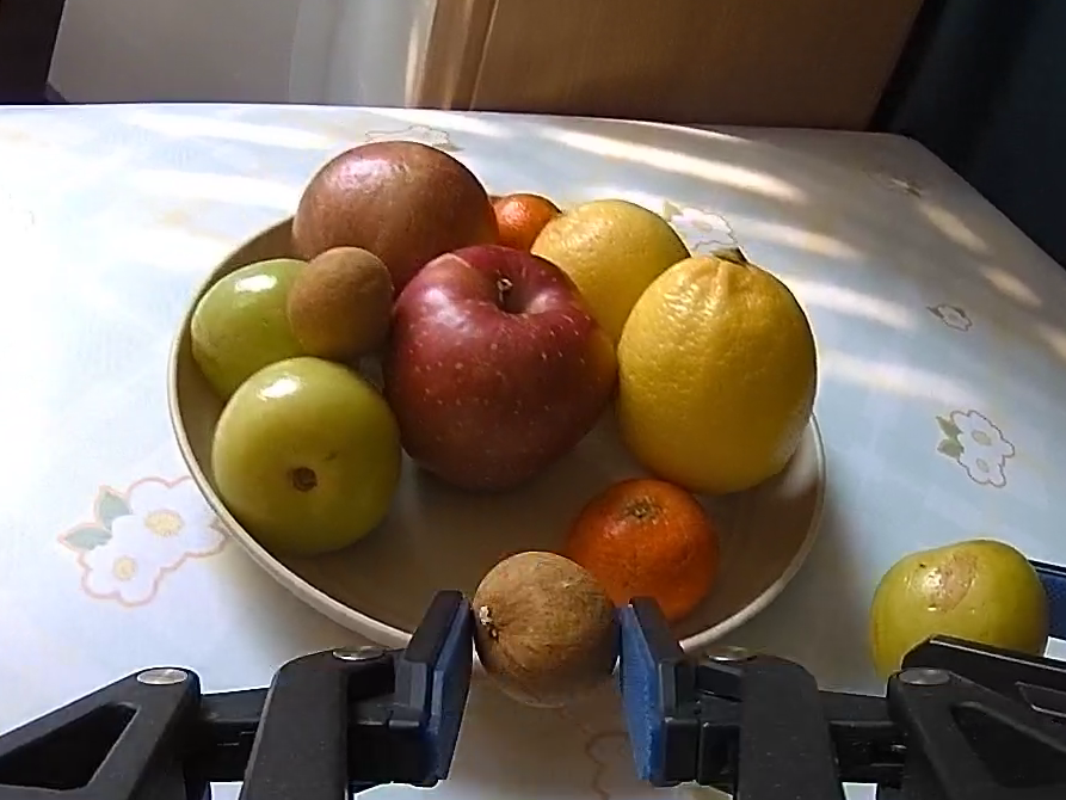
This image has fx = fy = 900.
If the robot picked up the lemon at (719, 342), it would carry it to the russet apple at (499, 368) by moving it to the left in the frame.
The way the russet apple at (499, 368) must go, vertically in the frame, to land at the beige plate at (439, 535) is down.
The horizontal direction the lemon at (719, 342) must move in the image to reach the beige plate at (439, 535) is left.
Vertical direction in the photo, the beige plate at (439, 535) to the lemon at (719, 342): up.
